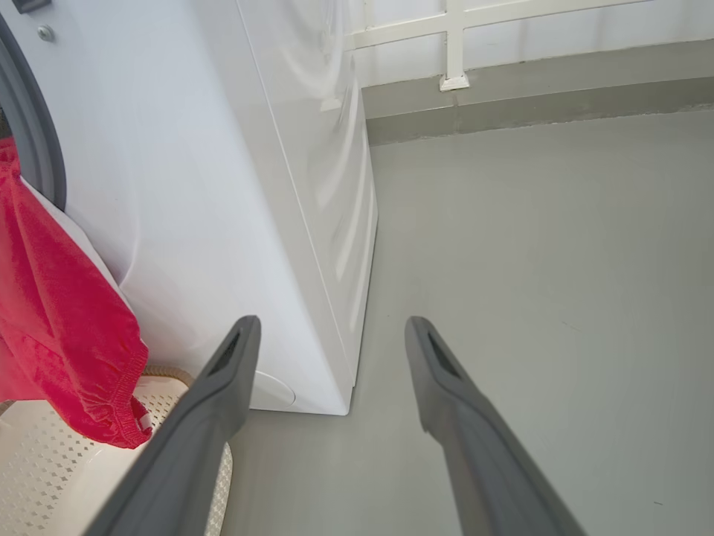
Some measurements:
Query: farther from camera: the point at x=288, y=97 than the point at x=92, y=426?
Result: no
Query: So how far away from us is the point at x=654, y=29 in this picture? Give it in m. Just the number.
Result: 1.052
Query: If you measured from the camera, how much farther would the point at x=381, y=258 be than the point at x=170, y=45? Give it in m. Just the number.
Result: 0.512
Query: Find the distance between the point at x=255, y=47 and the point at x=381, y=258. Give it in m. Just the number.
Result: 0.488
Query: what is distance of the point at x=255, y=47 to the camera
Give it in m. Just the number.
Result: 0.239
Query: How far into the scene is the point at x=181, y=27, counting from the camera? Give it in m. Just the number.
Result: 0.180
